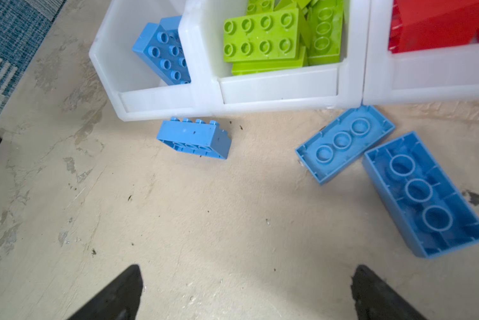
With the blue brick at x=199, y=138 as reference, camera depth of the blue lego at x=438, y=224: closer.
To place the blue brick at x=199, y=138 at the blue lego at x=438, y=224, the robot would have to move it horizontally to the right in the image.
